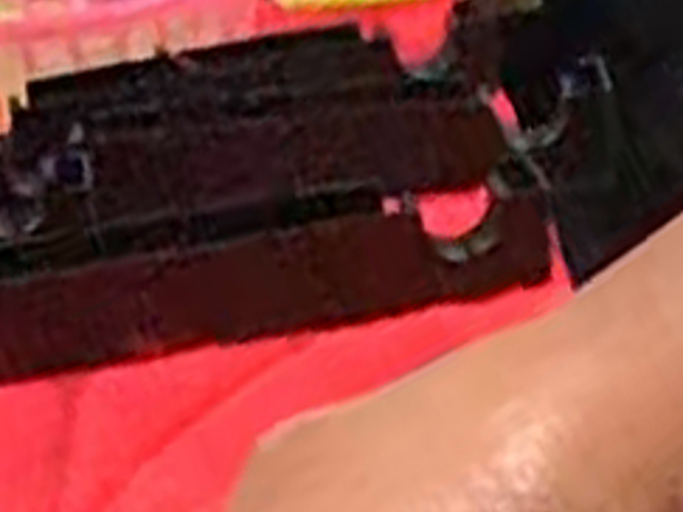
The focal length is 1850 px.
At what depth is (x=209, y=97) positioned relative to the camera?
1.867ft

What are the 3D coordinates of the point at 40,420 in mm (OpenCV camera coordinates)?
(-75, 41, 460)

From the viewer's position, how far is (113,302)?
47.8cm

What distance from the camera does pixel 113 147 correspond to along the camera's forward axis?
53.9 centimetres

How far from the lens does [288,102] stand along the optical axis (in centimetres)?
56.4

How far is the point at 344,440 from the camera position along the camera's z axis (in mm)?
227

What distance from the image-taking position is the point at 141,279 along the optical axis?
478 millimetres

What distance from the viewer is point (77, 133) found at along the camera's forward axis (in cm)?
54.5

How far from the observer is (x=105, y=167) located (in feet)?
1.748

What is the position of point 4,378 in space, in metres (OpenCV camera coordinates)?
(-0.088, 0.032, 0.481)

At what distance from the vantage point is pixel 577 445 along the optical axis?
21.8 cm

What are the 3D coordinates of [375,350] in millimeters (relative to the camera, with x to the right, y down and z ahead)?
(9, 25, 482)
